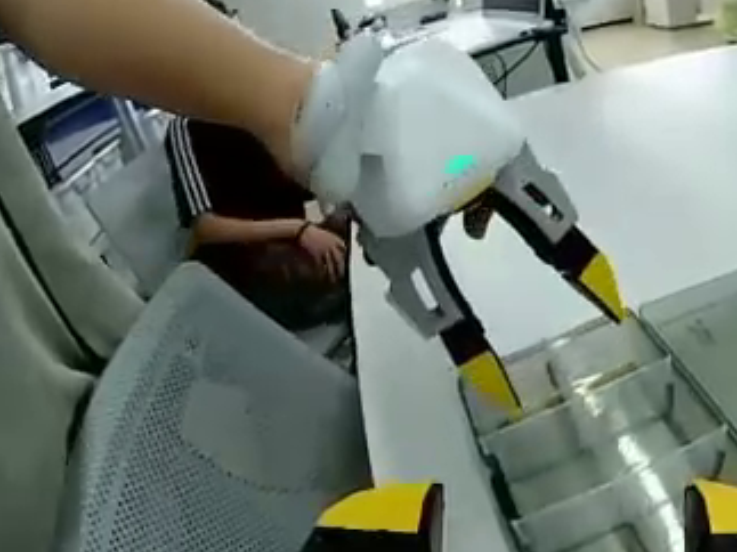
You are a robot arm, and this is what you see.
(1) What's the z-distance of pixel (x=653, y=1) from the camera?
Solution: Roughly 3.675 m from the viewpoint.
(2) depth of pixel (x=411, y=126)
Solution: Close to 0.161 m.
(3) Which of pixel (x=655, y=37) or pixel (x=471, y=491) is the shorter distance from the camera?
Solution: Pixel (x=471, y=491) is in front.
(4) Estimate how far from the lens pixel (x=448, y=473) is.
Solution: The depth is 0.283 m.
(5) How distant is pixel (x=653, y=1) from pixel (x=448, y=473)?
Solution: Close to 5.226 m.
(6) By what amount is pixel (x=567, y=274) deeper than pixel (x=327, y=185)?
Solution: Estimated 0.081 m.
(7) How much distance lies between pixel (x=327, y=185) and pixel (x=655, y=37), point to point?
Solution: I get 4.745 m.
